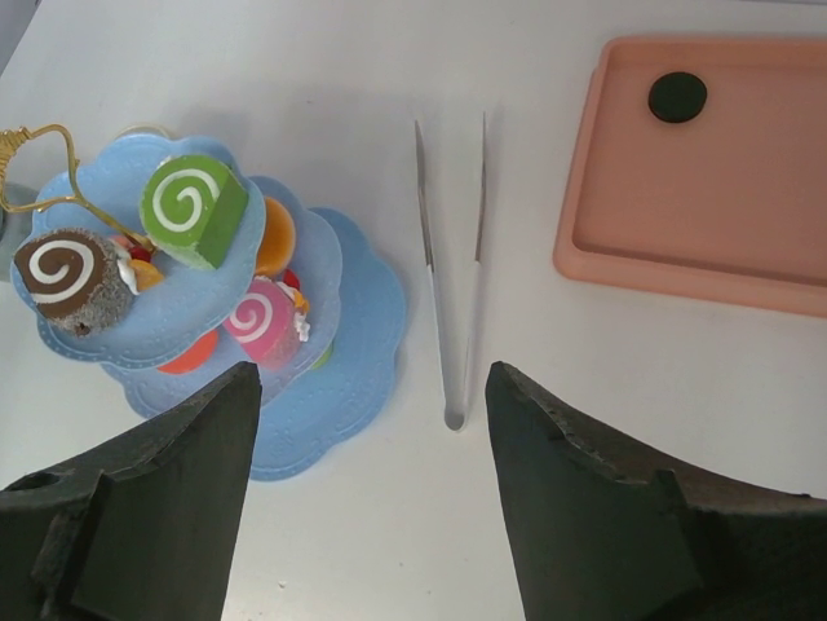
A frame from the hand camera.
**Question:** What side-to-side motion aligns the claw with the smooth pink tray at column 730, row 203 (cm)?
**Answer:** 29.3 cm right

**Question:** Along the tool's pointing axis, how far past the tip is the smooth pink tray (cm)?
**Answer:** Approx. 27.4 cm

